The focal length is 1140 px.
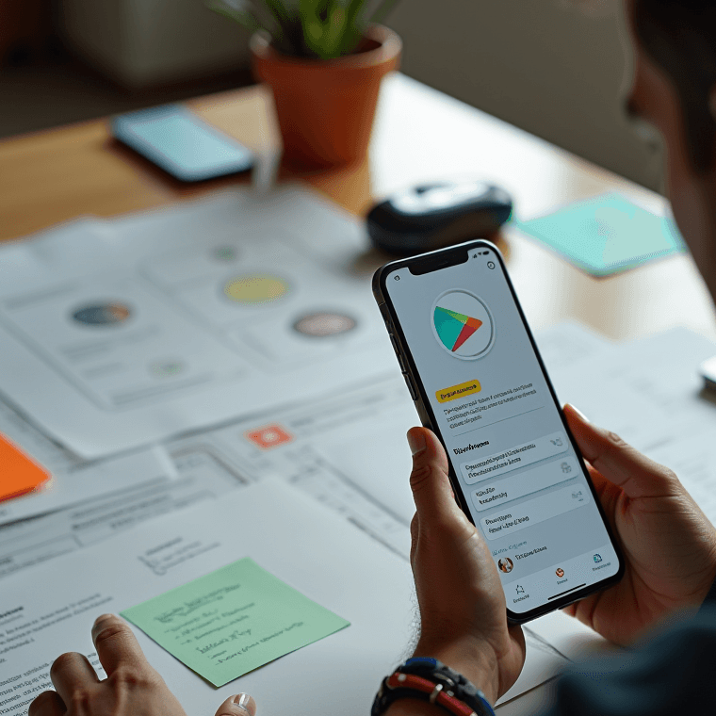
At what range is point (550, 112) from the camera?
2.65 m

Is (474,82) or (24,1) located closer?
(474,82)

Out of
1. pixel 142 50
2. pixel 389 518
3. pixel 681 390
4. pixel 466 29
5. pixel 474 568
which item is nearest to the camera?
pixel 474 568

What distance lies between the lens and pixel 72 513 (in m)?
0.87

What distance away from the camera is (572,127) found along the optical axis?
2608mm

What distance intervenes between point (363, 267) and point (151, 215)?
10.9 inches

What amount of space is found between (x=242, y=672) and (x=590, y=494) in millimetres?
266

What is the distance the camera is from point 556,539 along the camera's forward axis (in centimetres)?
77

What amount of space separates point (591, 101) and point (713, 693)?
2.24m

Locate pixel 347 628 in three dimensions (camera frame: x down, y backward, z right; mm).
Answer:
(179, -755, -7)

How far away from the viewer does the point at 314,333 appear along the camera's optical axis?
1129mm

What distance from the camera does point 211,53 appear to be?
11.8ft

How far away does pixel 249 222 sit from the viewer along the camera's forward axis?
1337 millimetres

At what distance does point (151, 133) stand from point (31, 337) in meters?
0.50

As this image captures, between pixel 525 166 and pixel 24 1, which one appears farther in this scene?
pixel 24 1

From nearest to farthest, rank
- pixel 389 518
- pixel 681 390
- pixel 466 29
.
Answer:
pixel 389 518
pixel 681 390
pixel 466 29

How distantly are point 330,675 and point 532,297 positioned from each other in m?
0.59

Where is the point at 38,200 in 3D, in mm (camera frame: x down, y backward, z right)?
(-190, -1381, -385)

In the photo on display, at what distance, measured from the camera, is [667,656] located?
0.45 metres

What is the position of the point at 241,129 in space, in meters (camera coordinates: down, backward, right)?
(-0.31, -1.56, -0.16)

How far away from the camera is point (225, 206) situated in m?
1.37

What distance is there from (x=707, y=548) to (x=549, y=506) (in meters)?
0.11
